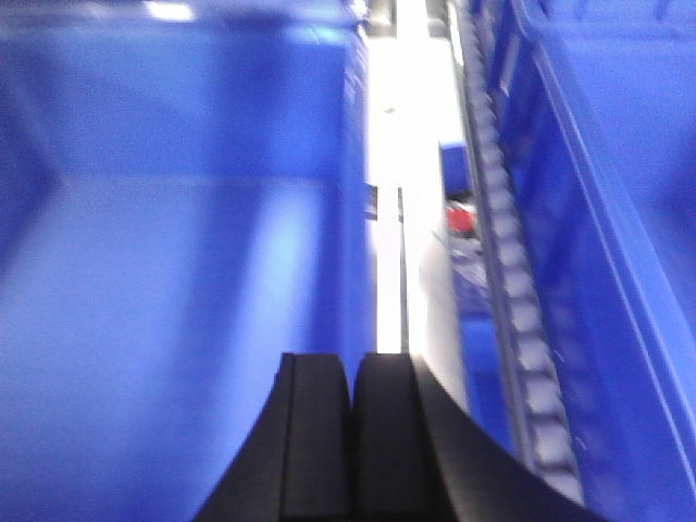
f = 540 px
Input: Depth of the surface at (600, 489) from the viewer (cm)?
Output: The surface at (600, 489) lies at roughly 32.4 cm from the camera.
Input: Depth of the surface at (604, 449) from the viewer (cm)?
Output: The surface at (604, 449) lies at roughly 32.3 cm from the camera.
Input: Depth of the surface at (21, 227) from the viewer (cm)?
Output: The surface at (21, 227) lies at roughly 48.2 cm from the camera.
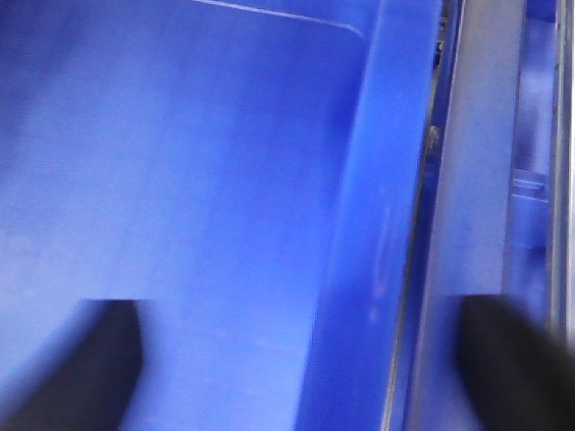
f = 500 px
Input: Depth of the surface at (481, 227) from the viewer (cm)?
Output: The surface at (481, 227) lies at roughly 23.4 cm from the camera.
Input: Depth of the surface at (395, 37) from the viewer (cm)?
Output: The surface at (395, 37) lies at roughly 16.7 cm from the camera.
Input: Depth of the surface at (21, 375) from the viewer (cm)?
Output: The surface at (21, 375) lies at roughly 24.3 cm from the camera.
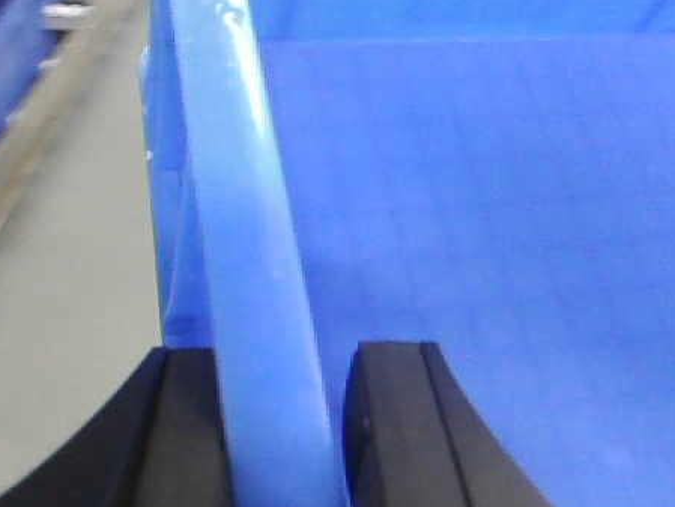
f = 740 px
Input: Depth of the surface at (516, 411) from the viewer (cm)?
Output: The surface at (516, 411) lies at roughly 29.8 cm from the camera.
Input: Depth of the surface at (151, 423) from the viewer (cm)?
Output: The surface at (151, 423) lies at roughly 9.3 cm from the camera.
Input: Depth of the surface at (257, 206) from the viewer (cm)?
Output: The surface at (257, 206) lies at roughly 10.3 cm from the camera.
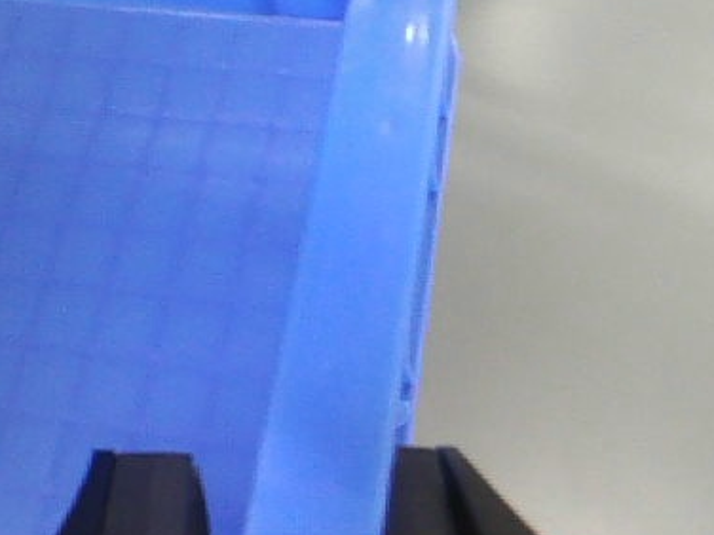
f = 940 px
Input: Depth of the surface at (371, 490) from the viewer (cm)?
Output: The surface at (371, 490) lies at roughly 10.9 cm from the camera.
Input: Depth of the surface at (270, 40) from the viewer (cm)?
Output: The surface at (270, 40) lies at roughly 33.2 cm from the camera.
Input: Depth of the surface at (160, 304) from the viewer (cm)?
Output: The surface at (160, 304) lies at roughly 29.2 cm from the camera.
